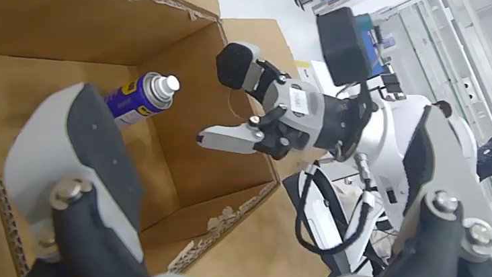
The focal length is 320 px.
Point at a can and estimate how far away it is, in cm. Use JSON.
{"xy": [140, 97], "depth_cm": 34.3}
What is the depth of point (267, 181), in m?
0.40
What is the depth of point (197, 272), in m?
0.22
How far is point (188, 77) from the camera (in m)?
0.45
